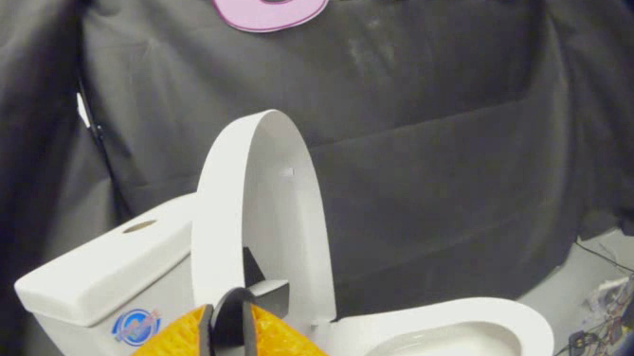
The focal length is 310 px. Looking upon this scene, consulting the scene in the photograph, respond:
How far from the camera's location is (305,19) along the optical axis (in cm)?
61.7

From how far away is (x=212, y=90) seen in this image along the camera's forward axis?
618 millimetres

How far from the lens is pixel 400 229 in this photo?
738 millimetres

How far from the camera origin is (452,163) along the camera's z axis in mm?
734

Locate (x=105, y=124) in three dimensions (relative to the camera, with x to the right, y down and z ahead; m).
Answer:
(-0.453, -0.143, 0.556)

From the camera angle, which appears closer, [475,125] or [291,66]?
[291,66]

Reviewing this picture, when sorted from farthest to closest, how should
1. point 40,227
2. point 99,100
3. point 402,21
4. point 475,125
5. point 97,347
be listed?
point 475,125 > point 402,21 > point 99,100 > point 40,227 > point 97,347

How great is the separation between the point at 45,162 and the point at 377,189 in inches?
27.33

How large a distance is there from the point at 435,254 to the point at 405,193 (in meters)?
0.219

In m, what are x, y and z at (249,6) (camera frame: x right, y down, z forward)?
(-0.123, -0.450, 0.595)

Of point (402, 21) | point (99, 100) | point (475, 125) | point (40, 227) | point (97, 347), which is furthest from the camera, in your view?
point (475, 125)

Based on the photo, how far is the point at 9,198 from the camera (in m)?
0.296

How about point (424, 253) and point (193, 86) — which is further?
point (424, 253)

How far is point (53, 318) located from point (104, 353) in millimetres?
56

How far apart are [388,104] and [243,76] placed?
0.329 m

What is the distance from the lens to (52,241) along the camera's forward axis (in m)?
0.375

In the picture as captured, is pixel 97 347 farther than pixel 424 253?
No

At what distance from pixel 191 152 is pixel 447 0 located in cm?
80.9

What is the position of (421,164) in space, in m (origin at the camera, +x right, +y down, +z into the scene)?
(0.253, -0.038, 0.719)

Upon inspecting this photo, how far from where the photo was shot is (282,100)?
0.645 meters

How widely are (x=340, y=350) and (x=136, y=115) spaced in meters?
0.657

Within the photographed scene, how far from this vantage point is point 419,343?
40.1cm

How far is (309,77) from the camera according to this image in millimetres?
645
